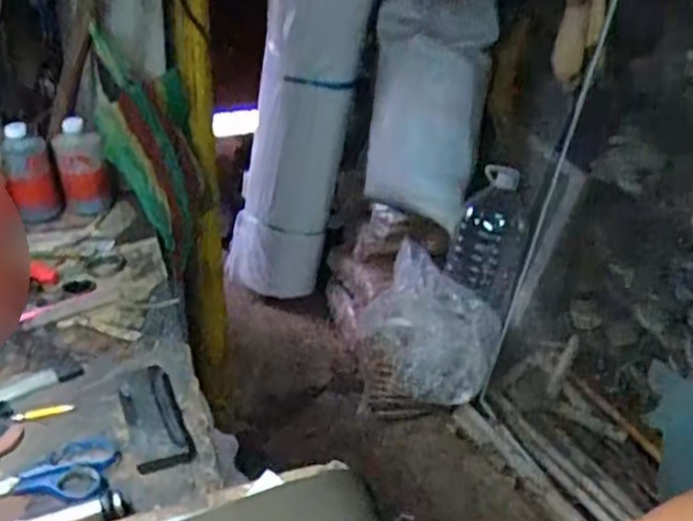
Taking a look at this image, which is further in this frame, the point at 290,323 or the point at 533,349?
the point at 290,323

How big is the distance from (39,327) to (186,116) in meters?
0.477

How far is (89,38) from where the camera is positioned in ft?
3.615

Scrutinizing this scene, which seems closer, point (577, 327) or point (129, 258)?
point (129, 258)

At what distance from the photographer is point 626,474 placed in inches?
67.28

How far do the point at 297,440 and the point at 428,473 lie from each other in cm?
33.3

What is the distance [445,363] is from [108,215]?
0.953 meters

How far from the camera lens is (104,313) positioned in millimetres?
951

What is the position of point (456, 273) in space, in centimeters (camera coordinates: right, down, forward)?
(28.4, 3.4, 186.8)

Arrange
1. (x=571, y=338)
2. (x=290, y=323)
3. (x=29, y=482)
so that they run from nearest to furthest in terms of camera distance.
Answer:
(x=29, y=482)
(x=571, y=338)
(x=290, y=323)

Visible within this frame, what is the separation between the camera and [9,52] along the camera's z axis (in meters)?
1.490

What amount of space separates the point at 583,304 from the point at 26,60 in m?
1.433

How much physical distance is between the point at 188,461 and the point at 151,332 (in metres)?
0.249

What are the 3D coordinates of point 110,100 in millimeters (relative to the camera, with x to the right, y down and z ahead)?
(-343, -233, 1048)

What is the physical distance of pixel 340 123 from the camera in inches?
89.38

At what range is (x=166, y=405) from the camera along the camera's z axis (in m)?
0.766

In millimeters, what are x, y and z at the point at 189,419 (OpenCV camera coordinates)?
(-169, 171, 773)

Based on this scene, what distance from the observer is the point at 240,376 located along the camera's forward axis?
1756 mm

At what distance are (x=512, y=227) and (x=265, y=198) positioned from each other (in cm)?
85.9

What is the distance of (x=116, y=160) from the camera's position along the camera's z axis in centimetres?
110.4

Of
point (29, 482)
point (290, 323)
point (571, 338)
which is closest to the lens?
point (29, 482)

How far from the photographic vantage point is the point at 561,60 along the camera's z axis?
6.693 ft

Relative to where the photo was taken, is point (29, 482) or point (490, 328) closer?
point (29, 482)
